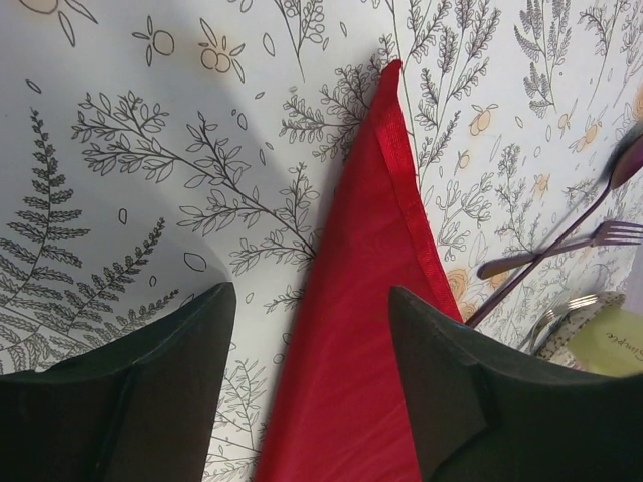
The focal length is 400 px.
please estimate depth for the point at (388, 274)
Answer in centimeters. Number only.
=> 19.6
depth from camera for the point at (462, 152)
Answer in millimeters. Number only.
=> 189
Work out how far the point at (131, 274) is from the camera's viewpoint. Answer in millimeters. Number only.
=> 126
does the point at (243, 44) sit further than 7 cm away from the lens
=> yes
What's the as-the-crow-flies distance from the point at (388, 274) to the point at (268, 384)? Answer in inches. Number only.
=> 3.2
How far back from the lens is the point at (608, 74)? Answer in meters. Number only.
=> 0.230
